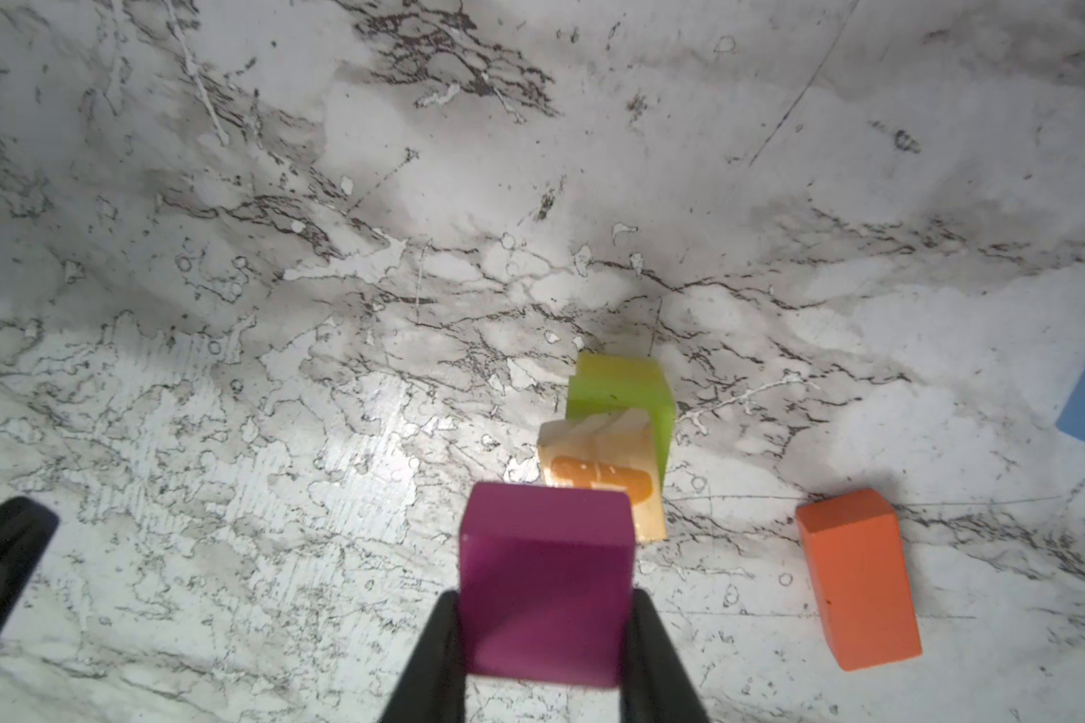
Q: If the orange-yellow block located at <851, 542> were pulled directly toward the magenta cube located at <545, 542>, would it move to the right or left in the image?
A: left
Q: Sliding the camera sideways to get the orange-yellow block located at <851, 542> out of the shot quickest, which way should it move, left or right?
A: left
